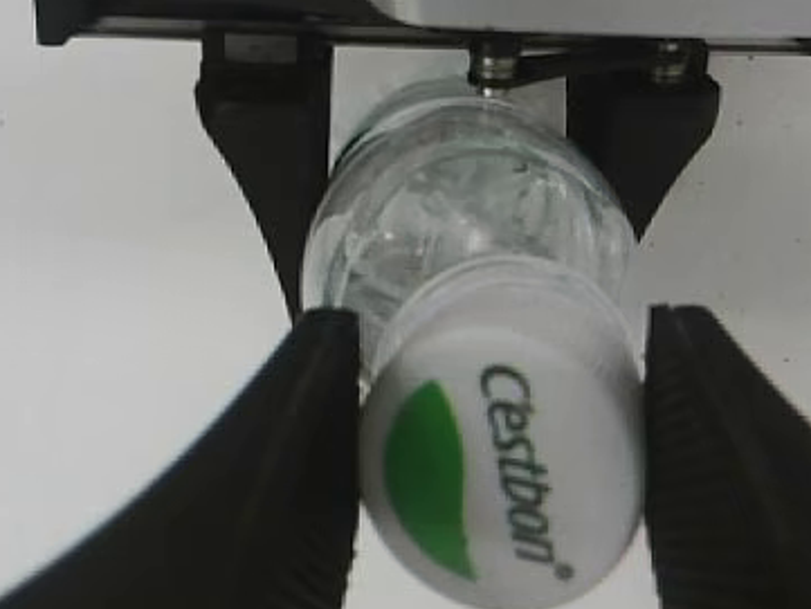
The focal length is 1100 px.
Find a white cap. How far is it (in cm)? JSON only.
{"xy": [504, 403], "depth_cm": 10.9}
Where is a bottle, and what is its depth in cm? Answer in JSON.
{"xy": [515, 335], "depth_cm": 10.9}
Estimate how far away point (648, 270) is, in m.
0.30
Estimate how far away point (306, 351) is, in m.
0.10
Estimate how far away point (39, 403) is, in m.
0.29
